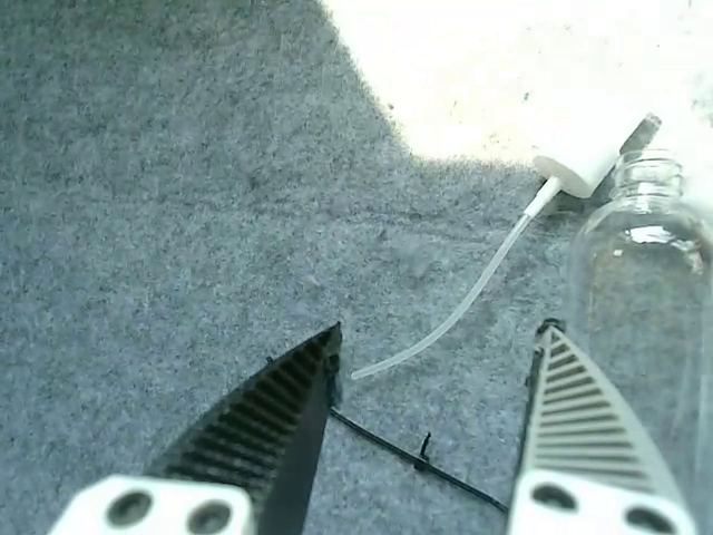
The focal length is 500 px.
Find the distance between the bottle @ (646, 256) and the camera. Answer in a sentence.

The bottle @ (646, 256) sits about 170 millimetres away.

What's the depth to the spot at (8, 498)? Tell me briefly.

Maybe 259 millimetres.

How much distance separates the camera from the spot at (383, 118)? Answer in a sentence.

The spot at (383, 118) sits about 216 millimetres away.

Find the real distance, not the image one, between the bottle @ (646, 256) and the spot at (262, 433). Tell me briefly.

Approximately 142 millimetres.

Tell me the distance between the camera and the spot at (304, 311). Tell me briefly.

Roughly 215 millimetres from the viewpoint.

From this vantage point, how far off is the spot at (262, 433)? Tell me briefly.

Somewhere near 95 millimetres.

